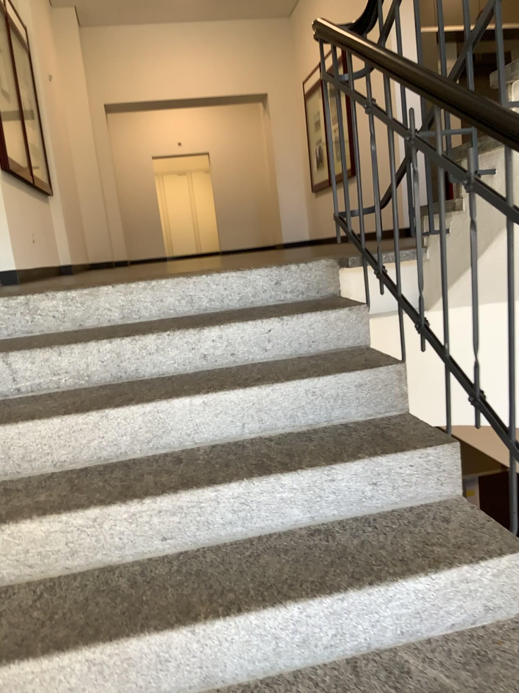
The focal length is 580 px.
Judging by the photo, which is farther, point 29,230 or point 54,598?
point 29,230

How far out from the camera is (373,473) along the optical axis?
4.99ft

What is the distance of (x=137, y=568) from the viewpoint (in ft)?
4.57

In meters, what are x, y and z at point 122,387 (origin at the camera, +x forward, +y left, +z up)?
(1.87, 0.44, -0.16)

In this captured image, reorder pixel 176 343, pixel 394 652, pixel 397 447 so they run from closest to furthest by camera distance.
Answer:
pixel 394 652
pixel 397 447
pixel 176 343

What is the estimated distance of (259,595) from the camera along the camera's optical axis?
48.5 inches

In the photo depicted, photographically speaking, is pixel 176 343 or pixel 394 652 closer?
pixel 394 652

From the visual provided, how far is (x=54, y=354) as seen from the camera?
1932 mm

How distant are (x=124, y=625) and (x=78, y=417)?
2.10ft

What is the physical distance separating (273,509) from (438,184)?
0.98 meters

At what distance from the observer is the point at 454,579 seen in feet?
4.16

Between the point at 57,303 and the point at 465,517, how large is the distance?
5.24ft

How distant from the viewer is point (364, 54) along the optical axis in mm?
1761

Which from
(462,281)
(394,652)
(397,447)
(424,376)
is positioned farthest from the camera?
(424,376)

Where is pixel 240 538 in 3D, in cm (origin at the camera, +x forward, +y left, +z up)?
(148, 5, -51)

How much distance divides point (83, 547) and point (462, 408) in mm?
1517

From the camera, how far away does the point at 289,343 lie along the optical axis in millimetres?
2041

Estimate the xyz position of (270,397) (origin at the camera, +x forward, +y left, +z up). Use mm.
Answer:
(1754, -36, -178)

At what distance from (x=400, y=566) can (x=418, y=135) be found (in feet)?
3.82

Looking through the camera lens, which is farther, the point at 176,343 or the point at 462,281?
the point at 176,343

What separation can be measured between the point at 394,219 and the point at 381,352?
582 mm

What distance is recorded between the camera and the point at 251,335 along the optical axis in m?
2.03

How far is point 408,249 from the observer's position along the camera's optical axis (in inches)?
88.0
